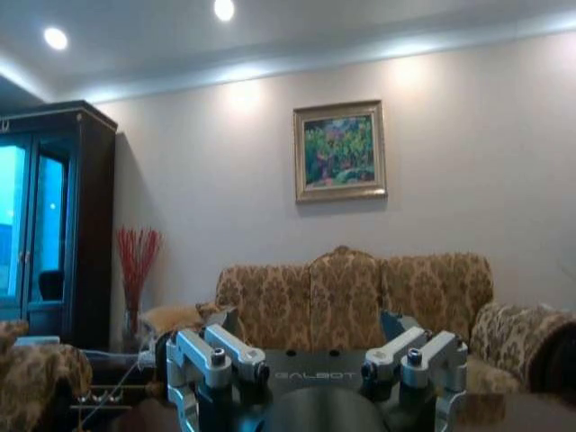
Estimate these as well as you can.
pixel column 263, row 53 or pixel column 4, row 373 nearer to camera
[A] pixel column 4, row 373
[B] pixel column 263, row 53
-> A
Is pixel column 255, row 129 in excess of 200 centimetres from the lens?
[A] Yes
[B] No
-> A
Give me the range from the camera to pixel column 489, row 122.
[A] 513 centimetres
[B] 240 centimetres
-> B
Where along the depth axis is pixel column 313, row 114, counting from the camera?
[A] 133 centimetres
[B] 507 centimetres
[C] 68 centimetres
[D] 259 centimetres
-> D
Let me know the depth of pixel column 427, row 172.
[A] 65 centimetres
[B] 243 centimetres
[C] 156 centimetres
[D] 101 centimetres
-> B
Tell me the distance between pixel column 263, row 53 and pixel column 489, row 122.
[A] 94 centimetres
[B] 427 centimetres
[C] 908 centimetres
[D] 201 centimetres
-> D
